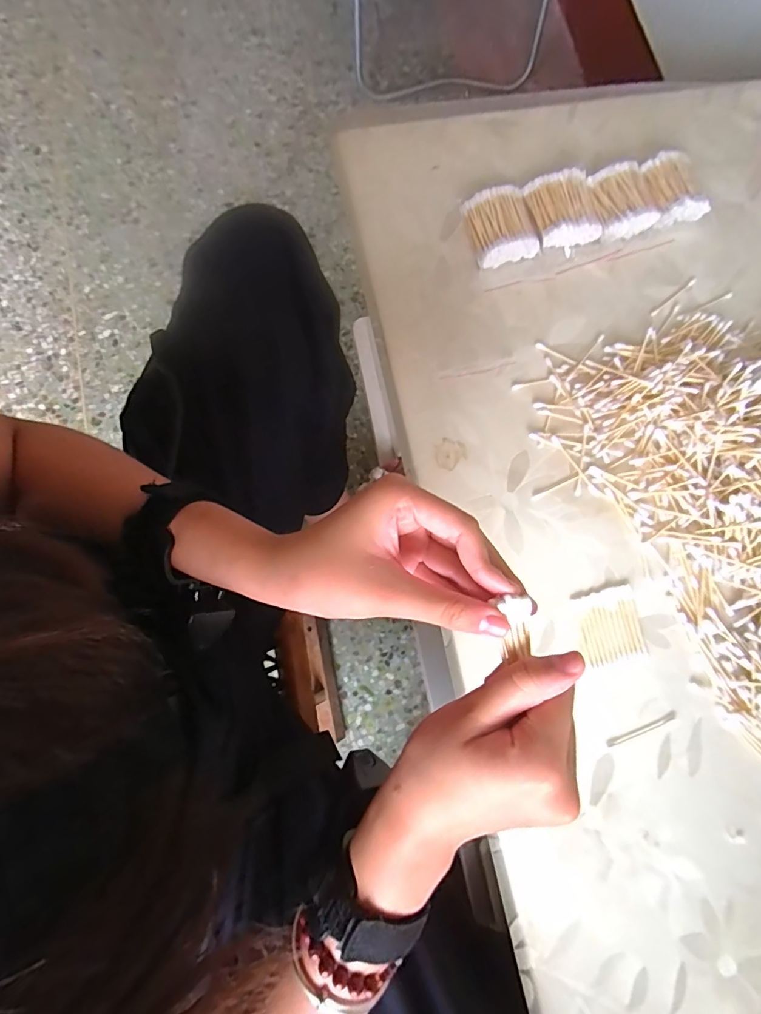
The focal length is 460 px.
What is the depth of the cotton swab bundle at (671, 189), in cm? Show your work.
Endpoints: (664, 151), (687, 222)
Real size ≈ 8.0 cm
Size in pixels = √((687 - 664)² + (222 - 151)²) = 75 px
Distance = focal length × real size / size in pixels = 460 × 8.0 / 75 = 49.1 cm
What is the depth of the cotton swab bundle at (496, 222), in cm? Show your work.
Endpoints: (488, 188), (514, 263)
Real size ≈ 8.1 cm
Size in pixels = √((514 - 488)² + (263 - 188)²) = 79 px
Distance = focal length × real size / size in pixels = 460 × 8.1 / 79 = 47.2 cm
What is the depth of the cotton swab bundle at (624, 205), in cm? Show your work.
Endpoints: (607, 166), (636, 235)
Real size ≈ 7.9 cm
Size in pixels = √((636 - 607)² + (235 - 166)²) = 75 px
Distance = focal length × real size / size in pixels = 460 × 7.9 / 75 = 48.5 cm
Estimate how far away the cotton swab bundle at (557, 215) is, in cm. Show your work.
Endpoints: (548, 174), (572, 249)
Real size ≈ 8.2 cm
Size in pixels = √((572 - 548)² + (249 - 174)²) = 79 px
Distance = focal length × real size / size in pixels = 460 × 8.2 / 79 = 47.7 cm
